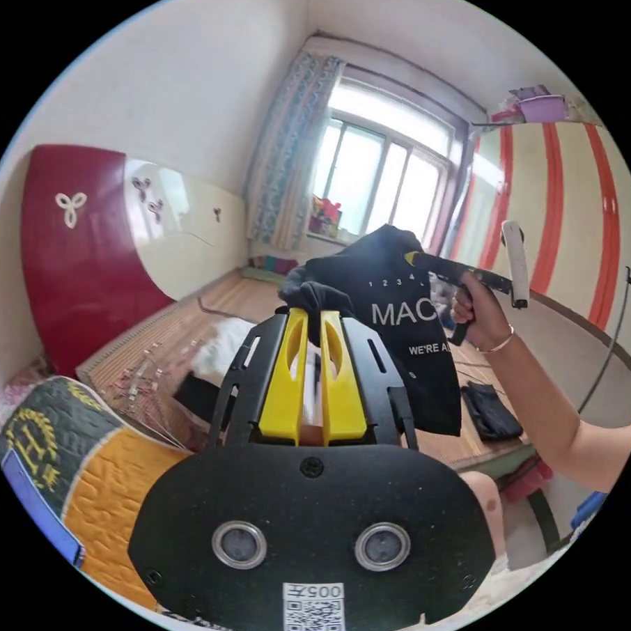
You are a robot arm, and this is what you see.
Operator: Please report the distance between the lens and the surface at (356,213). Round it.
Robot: 2.0 metres
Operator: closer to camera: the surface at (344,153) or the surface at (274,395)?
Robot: The surface at (274,395)
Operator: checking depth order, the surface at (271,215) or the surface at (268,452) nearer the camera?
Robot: The surface at (268,452)
